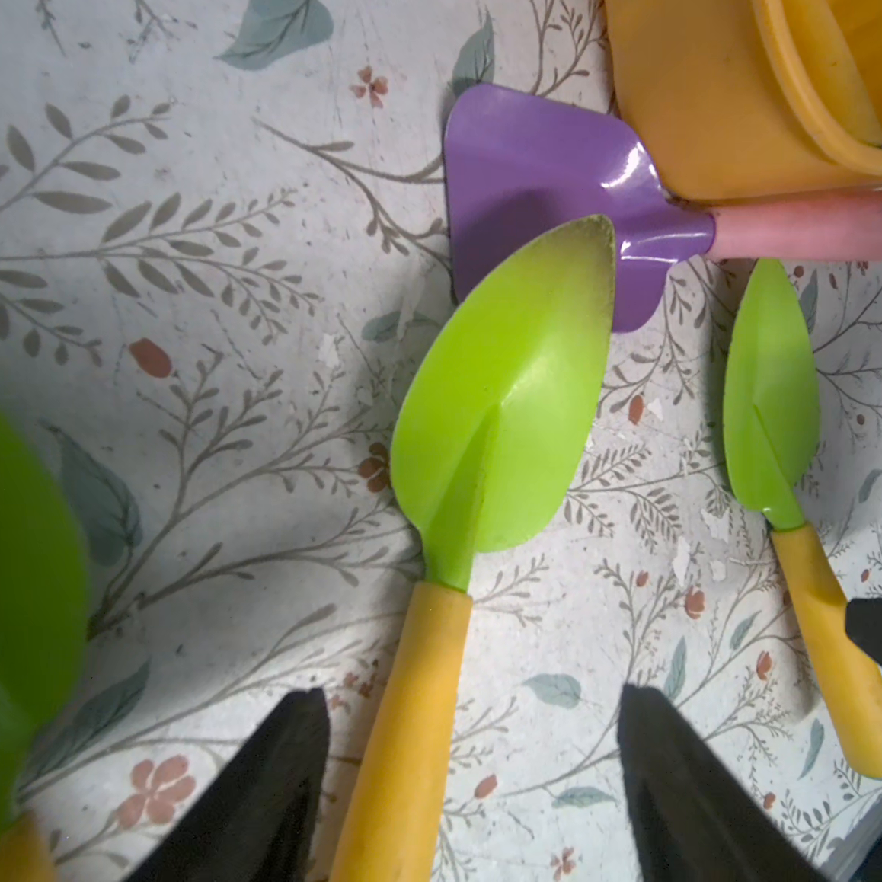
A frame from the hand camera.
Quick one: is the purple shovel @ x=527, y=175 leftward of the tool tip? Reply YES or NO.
NO
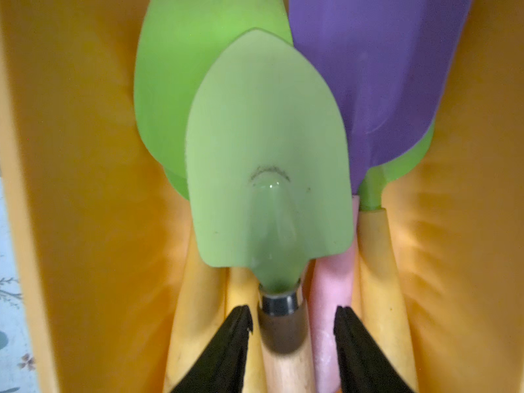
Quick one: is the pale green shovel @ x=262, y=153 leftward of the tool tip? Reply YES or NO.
YES
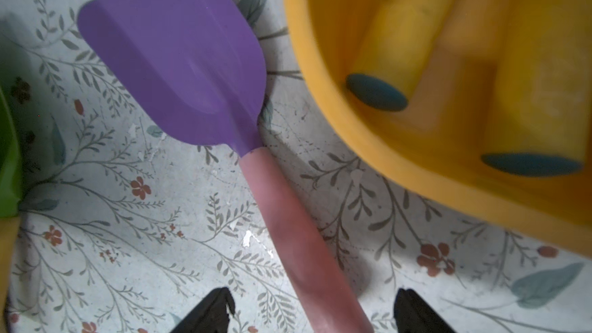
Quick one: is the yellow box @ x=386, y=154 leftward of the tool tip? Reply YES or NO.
NO
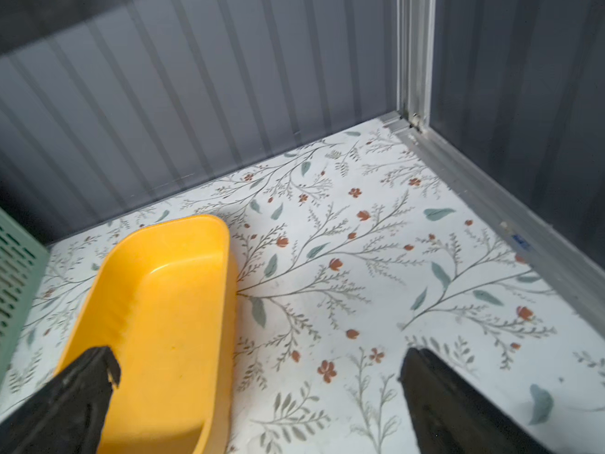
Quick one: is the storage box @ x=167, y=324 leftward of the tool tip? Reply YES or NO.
YES
